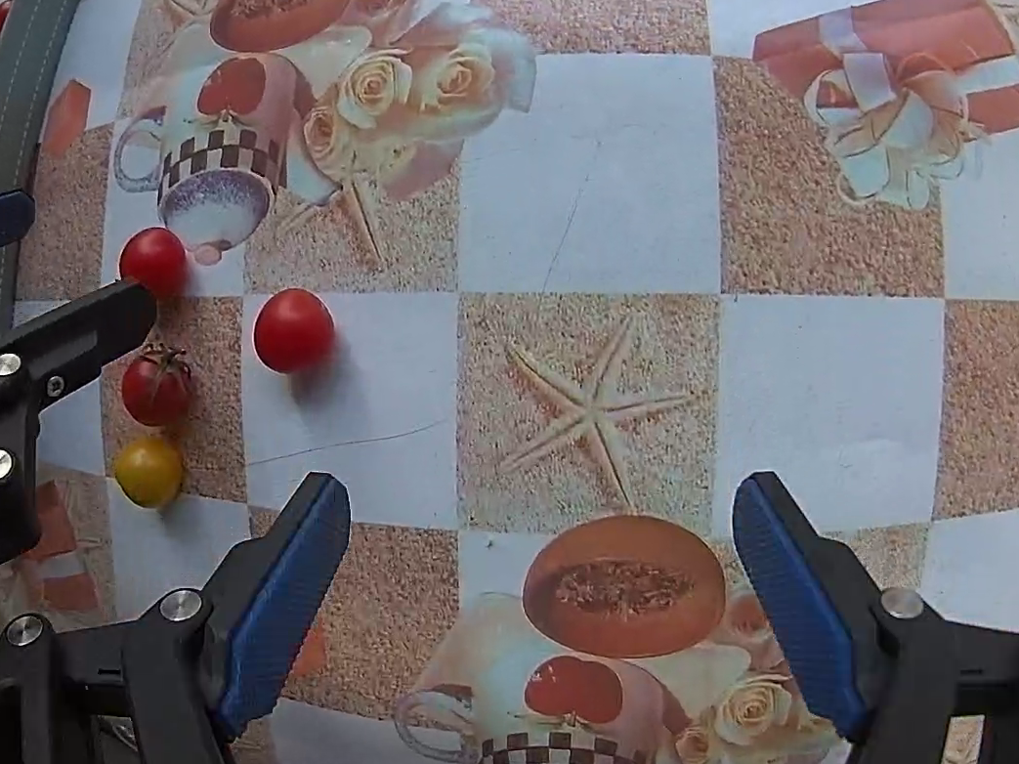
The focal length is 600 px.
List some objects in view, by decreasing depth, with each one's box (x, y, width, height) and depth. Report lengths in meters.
yellow cherry tomato: [113, 436, 71, 73]; 0.146 m
red cherry tomato: [121, 346, 72, 81]; 0.145 m
red cherry tomato: [524, 656, 99, 69]; 0.143 m
red cherry tomato: [253, 289, 82, 84]; 0.140 m

